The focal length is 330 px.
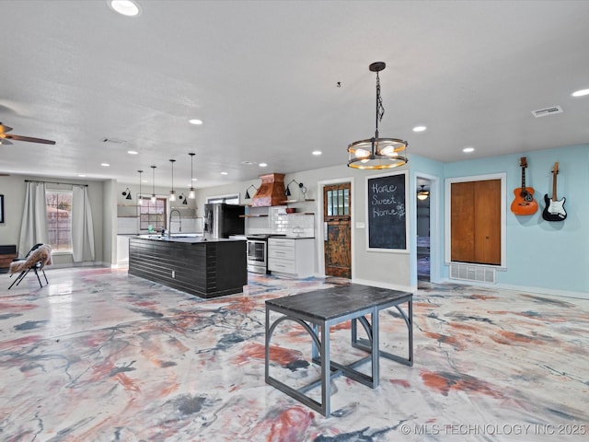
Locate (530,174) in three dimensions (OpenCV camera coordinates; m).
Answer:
(3.98, -0.78, 5.60)

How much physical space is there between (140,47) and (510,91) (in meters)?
3.14

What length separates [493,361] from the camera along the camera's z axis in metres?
2.83

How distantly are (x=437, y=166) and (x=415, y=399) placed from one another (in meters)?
5.17

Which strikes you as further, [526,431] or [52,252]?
[52,252]

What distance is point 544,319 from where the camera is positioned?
13.3 feet

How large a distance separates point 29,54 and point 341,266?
5931 mm

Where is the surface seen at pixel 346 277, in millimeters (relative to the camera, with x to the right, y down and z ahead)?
(1091, 1188, 6977)

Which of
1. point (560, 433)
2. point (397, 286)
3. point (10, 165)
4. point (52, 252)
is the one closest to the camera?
point (560, 433)

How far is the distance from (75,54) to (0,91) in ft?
4.18

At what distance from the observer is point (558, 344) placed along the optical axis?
322 cm

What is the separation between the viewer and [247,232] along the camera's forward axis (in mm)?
9344

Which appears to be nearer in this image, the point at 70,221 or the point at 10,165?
the point at 10,165

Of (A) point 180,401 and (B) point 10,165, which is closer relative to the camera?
(A) point 180,401

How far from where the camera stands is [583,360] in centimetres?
285

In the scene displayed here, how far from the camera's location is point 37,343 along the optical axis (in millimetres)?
3232

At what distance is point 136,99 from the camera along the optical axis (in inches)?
128

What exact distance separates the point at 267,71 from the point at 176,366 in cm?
250

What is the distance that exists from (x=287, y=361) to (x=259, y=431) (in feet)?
3.16

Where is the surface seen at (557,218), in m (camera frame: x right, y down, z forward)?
(4.19, -0.04, 5.30)

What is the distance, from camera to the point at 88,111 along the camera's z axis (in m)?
3.60

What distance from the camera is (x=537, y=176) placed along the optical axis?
5.55 metres

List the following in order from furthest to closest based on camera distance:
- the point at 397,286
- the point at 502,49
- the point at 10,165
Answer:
the point at 10,165
the point at 397,286
the point at 502,49
